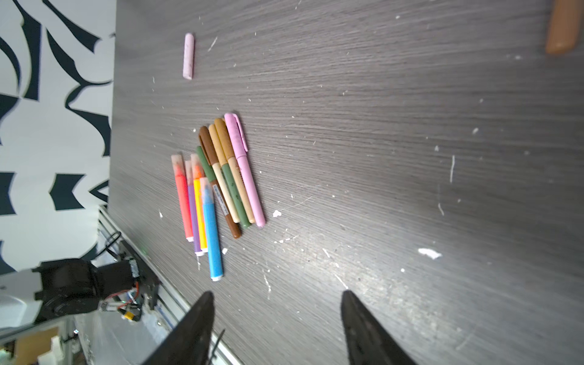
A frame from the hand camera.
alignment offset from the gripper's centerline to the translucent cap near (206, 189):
0.100 m to the left / 0.047 m down
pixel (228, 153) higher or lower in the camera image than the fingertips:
higher
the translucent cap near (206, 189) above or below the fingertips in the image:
above
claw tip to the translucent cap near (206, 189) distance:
0.222 m
